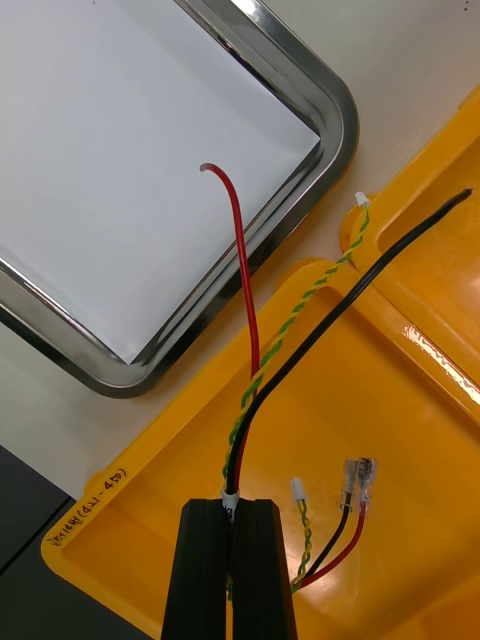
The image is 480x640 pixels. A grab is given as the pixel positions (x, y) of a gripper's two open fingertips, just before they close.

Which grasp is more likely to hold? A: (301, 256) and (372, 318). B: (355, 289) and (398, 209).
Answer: A

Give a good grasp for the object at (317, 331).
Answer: [[313, 275], [354, 314]]

